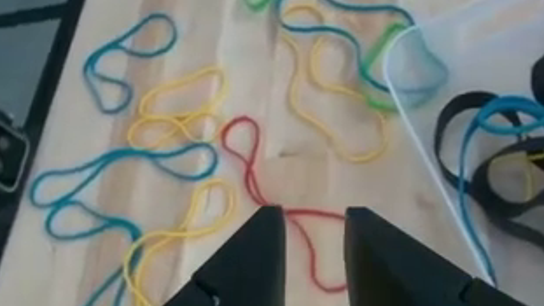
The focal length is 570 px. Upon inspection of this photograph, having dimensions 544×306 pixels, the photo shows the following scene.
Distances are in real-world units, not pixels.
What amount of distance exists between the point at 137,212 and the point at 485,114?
0.22 metres

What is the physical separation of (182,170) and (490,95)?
198 mm

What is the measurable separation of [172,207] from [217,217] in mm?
34

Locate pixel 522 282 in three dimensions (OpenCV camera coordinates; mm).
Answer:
(123, 64, 282)

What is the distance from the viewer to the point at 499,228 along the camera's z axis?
293 millimetres

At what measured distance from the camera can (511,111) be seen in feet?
1.02

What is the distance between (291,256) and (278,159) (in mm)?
64

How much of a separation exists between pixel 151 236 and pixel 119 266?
0.03 m

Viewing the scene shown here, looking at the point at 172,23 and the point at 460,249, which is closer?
the point at 460,249

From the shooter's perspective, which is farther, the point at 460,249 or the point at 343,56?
the point at 343,56

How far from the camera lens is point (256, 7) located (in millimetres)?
434

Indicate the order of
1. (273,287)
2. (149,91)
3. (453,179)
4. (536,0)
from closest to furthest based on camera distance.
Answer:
(273,287) < (453,179) < (536,0) < (149,91)

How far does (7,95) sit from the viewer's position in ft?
5.75

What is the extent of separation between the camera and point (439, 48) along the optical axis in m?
0.36

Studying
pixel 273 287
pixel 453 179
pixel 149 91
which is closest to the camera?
pixel 273 287

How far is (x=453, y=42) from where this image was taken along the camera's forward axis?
364 mm

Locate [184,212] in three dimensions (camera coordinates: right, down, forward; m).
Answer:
(-0.056, 0.038, 0.368)

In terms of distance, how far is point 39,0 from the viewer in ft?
6.34

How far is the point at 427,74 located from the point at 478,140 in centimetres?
6.0

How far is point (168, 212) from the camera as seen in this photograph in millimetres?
371

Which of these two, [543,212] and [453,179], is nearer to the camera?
[543,212]

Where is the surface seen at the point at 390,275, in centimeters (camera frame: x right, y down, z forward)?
(1.7, 1.7, 8.1)

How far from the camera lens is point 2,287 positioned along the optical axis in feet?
1.26
